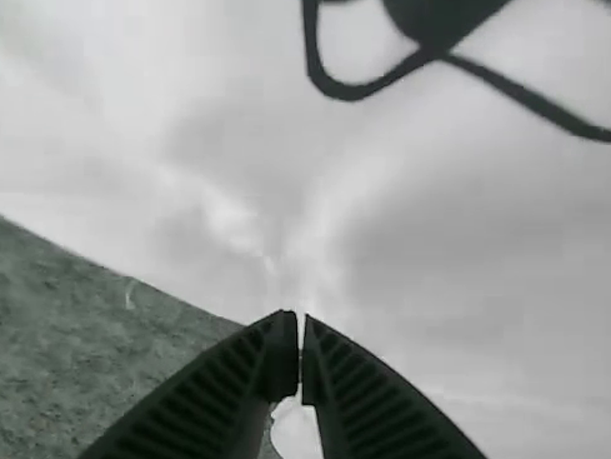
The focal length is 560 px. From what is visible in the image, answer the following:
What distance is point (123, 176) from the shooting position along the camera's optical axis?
5.35 inches

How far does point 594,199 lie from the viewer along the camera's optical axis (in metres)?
0.119

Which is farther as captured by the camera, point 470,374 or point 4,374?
point 4,374

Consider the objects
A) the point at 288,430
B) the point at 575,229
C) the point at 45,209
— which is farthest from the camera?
the point at 288,430

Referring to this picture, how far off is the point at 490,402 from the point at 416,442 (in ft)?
0.255

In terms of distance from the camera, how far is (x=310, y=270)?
142 mm

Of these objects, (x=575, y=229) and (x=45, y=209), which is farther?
(x=45, y=209)

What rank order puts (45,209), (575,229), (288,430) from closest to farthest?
(575,229)
(45,209)
(288,430)

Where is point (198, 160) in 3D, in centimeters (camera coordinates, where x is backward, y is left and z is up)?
(-13.0, 2.4, 1.6)

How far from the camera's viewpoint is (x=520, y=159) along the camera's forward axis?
0.384 feet

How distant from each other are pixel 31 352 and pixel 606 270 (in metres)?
0.162

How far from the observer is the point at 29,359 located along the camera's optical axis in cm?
17.7

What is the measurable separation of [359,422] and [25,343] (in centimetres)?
12.0

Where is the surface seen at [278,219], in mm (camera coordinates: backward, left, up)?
(-136, 7, 2)

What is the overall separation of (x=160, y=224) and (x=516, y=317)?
9.2 centimetres

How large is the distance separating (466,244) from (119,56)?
0.283ft

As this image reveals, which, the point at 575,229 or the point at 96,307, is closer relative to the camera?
the point at 575,229

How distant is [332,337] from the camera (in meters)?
0.122

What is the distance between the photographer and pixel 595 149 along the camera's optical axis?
113 millimetres

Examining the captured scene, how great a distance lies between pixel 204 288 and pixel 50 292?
0.044 meters

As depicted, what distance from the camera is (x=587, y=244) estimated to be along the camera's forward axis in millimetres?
126

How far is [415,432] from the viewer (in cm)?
9.2

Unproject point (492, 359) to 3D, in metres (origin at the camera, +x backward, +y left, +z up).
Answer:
(-0.149, -0.050, -0.035)
